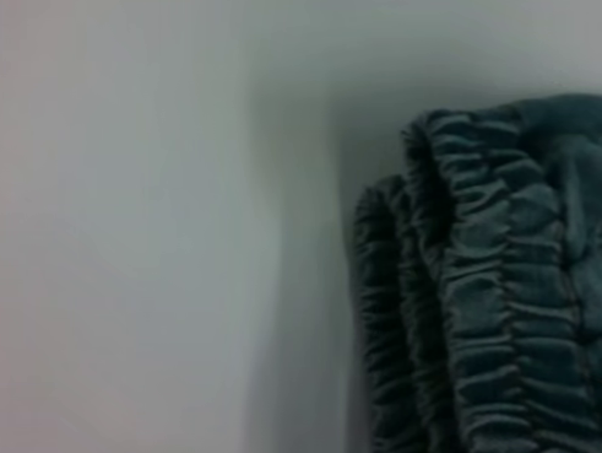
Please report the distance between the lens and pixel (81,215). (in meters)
0.189 meters.

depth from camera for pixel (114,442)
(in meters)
0.181 meters.

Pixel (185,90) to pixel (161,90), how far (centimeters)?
0.8 centimeters.

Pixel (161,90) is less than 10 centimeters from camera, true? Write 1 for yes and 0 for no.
0

